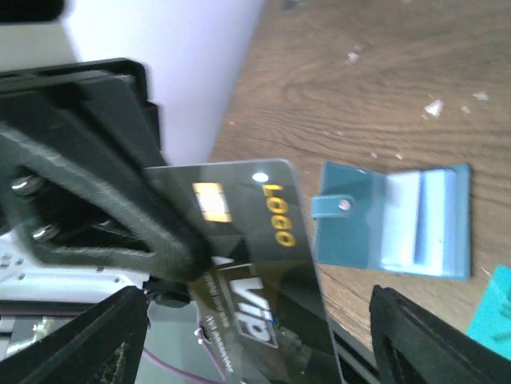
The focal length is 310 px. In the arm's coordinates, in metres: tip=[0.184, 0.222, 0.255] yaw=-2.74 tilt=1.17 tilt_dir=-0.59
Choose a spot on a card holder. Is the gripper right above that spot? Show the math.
Card holder: at (402, 222)
Where the gripper would land: right of the image
Gap right in the image ≈ -0.061 m
Gap up in the image ≈ 0.095 m
Image right, in the arm's axes = (cos(yaw), sin(yaw)) = (cos(-2.74), sin(-2.74)) = (-0.920, -0.391)
Image up, in the arm's axes = (-sin(yaw), cos(yaw)) = (0.391, -0.920)
Move = gap right · image right + gap up · image up = -0.061 · (-0.920, -0.391) + 0.095 · (0.391, -0.920) = (0.093, -0.064) m
Target = tip + move = (0.184, 0.222) + (0.093, -0.064) = (0.277, 0.158) m
Distance to move = √(0.093² + (-0.064)²) = 0.113 m
Lined up (within 0.02 m)? 0.113 ≥ 0.02, so no
